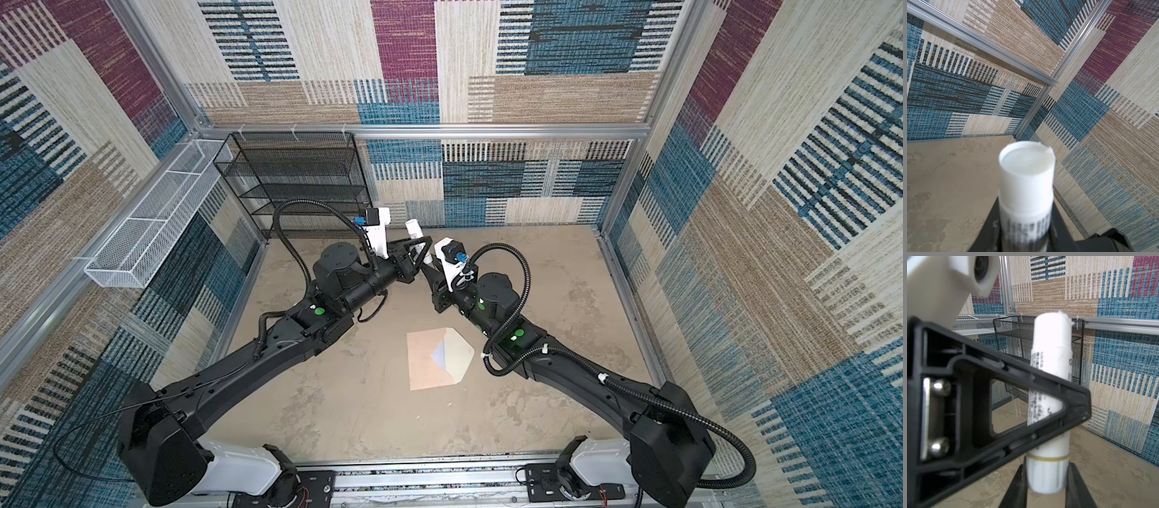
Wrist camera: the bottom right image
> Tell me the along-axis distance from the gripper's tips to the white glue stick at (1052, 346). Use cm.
About 2.2cm.
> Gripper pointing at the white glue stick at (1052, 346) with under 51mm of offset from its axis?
No.
